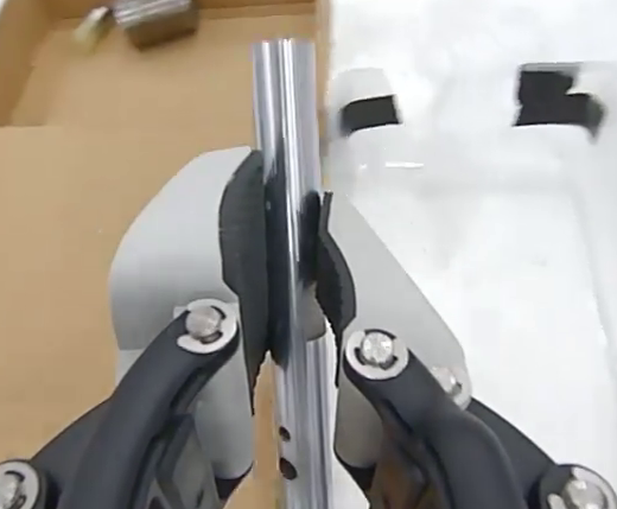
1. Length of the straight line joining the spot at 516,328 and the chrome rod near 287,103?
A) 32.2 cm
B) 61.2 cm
A) 32.2 cm
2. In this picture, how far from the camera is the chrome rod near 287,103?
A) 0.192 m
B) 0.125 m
B) 0.125 m
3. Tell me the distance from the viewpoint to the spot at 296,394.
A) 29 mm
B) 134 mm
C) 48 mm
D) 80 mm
B) 134 mm
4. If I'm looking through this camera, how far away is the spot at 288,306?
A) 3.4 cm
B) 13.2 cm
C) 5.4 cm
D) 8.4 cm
B) 13.2 cm
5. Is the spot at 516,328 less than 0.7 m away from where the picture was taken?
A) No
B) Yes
B) Yes
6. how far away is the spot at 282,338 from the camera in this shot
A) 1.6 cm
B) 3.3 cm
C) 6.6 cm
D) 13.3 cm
D) 13.3 cm
